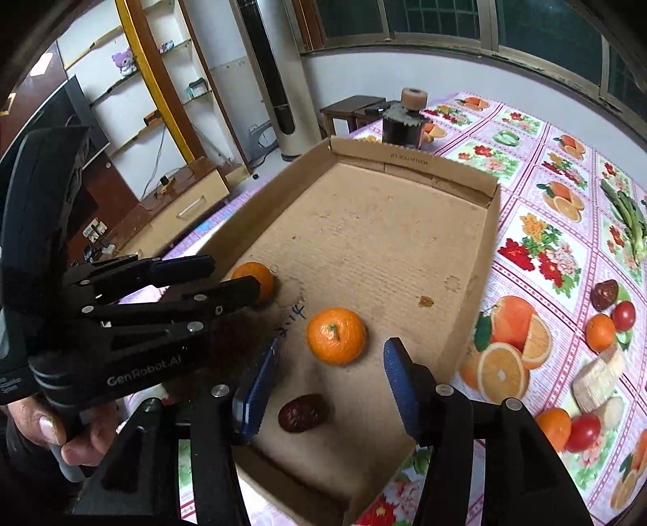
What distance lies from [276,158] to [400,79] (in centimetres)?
124.6

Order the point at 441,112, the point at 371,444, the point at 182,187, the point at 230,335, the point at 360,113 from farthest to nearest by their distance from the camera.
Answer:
the point at 182,187
the point at 360,113
the point at 441,112
the point at 230,335
the point at 371,444

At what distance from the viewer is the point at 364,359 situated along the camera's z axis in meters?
0.158

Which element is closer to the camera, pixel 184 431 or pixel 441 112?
pixel 184 431

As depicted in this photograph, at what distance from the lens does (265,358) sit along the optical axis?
9.9 centimetres

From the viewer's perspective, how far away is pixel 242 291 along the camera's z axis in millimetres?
145

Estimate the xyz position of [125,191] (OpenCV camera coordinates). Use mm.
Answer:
(-1560, -661, 1336)

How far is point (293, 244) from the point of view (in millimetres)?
226

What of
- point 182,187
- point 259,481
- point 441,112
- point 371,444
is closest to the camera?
point 259,481

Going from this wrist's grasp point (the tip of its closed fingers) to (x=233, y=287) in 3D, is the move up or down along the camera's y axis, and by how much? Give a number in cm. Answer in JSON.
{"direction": "up", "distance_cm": 3.1}

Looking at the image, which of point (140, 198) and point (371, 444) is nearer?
point (371, 444)

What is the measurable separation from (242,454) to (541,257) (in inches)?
11.53

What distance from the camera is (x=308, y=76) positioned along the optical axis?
1.548 meters

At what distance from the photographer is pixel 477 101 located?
39.7 centimetres

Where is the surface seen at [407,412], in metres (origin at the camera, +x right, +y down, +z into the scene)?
(0.028, 0.048, 0.077)

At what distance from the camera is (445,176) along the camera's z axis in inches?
8.74

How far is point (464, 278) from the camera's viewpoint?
0.179 m

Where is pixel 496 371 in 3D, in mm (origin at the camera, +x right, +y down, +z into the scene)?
(116, 65, 137)

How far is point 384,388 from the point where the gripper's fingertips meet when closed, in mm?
50

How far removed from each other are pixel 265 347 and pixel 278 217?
0.577 ft

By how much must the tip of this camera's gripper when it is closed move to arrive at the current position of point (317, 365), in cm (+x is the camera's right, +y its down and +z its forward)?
(-1.0, 2.2, 3.2)

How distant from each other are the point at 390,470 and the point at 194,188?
175.8 centimetres

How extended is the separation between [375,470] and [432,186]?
26.4cm

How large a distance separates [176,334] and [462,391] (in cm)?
16.6

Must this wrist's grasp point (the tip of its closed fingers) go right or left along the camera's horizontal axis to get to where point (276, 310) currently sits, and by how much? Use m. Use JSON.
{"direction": "left", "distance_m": 0.042}

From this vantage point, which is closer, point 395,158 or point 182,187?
point 395,158

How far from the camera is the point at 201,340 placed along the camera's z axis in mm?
88
